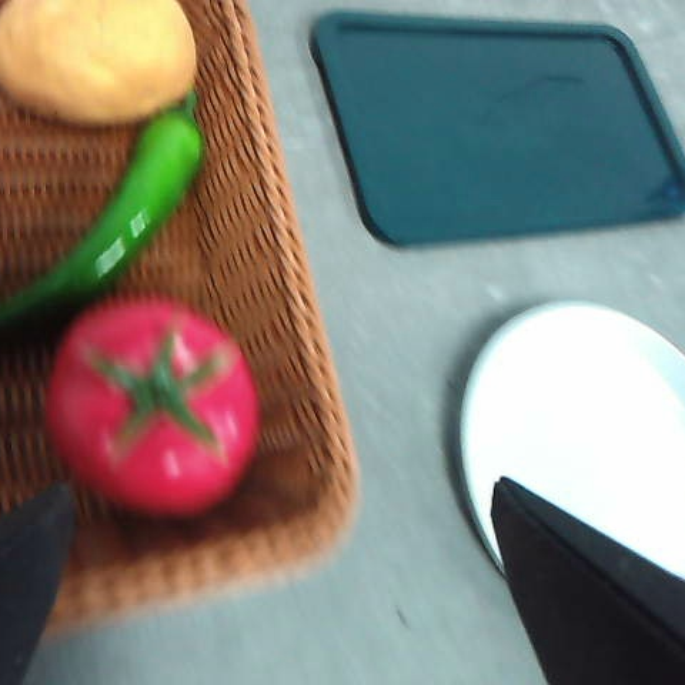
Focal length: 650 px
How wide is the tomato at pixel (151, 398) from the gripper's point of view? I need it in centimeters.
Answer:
I'd estimate 7.7 cm.
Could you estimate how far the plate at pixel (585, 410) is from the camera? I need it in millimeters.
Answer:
379 mm from the camera.
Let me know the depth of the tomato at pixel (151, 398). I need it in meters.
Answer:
Roughly 0.228 m from the viewpoint.
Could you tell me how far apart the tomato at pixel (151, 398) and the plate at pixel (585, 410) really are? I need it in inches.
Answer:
roughly 10.6 in
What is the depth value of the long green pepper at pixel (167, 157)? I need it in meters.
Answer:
It's 0.305 m away.
